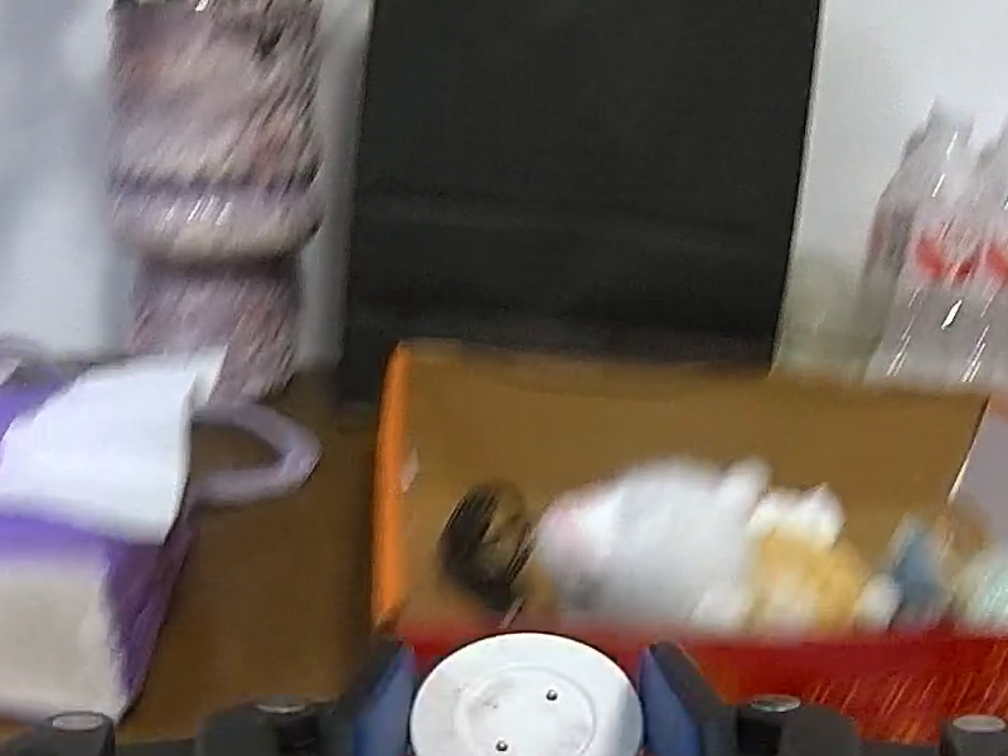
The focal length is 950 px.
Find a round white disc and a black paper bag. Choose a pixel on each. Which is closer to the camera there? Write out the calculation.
Round white disc: at (526, 740), depth ≈ 13.2 cm
Black paper bag: at (589, 116), depth ≈ 50.7 cm
Comparison: 13.2 < 50.7
Answer: round white disc
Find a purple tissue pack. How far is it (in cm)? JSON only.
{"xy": [22, 582], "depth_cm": 25.6}
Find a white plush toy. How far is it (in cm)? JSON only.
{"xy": [652, 544], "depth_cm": 25.0}
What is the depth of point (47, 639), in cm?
26.5
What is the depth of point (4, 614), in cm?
26.0
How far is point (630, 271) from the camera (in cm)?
53.6
